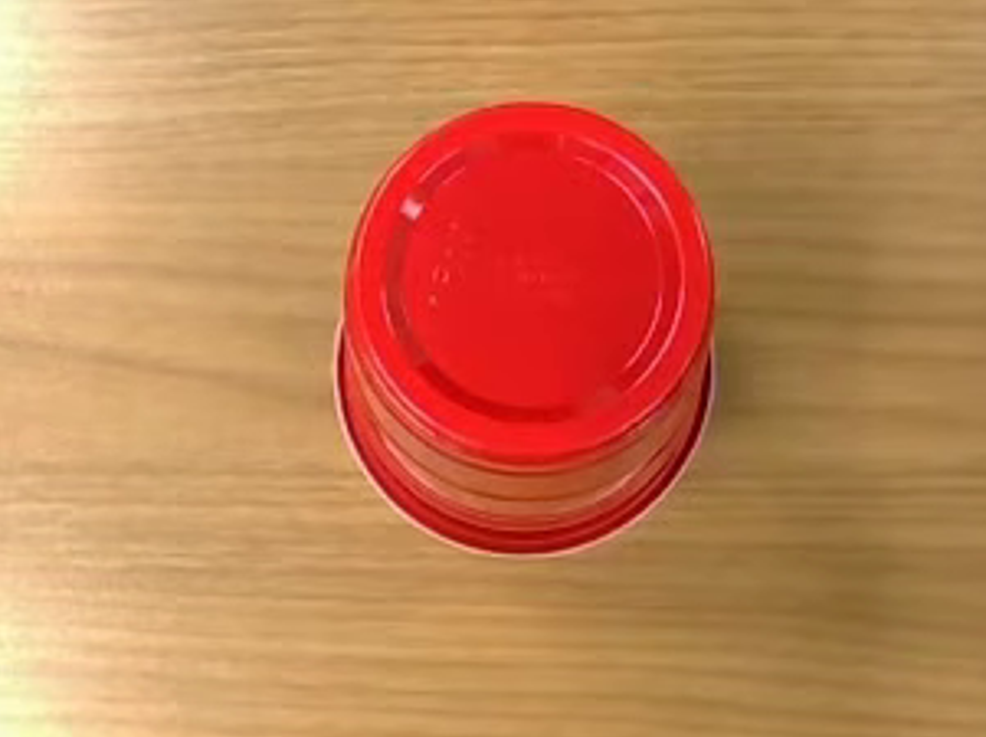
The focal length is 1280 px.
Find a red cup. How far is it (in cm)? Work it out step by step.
Pixel: (532, 280)
Edge pixels: (342, 329), (712, 329)
Apparent size = 712 − 342 = 370 px
Real size ≈ 6.2 cm
Distance = focal length × real size / apparent size = 1280 × 6.2 / 370 = 21.4 cm
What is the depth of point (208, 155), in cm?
33.6
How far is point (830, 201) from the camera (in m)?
0.33
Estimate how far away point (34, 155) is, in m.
0.34
